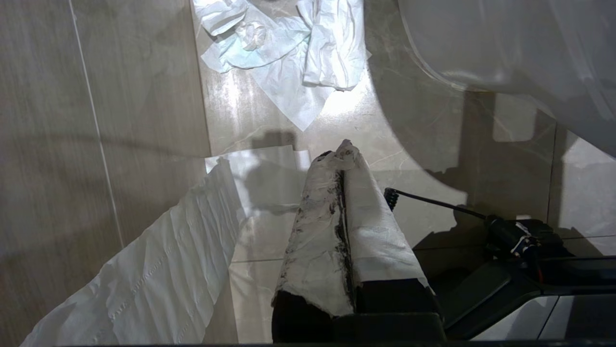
How far does the camera sit from the surface at 449,117?
Answer: Estimated at 55.6 cm.
What distance is the surface at 250,234 from the camera at?
Answer: The surface at 250,234 sits about 61.2 cm away.
Not the pixel distance, the real one: how far is the surface at 449,117 from the surface at 238,157?
Answer: My estimate is 38.8 cm.
Is the surface at 238,157 at less than 100 cm from the camera?
Answer: Yes.
What's the camera-distance offset of the surface at 190,160 beyond the surface at 42,255?
Answer: Something like 26.7 cm.
camera to the surface at 280,135 distance pls
Answer: The camera is 56.9 cm from the surface at 280,135.
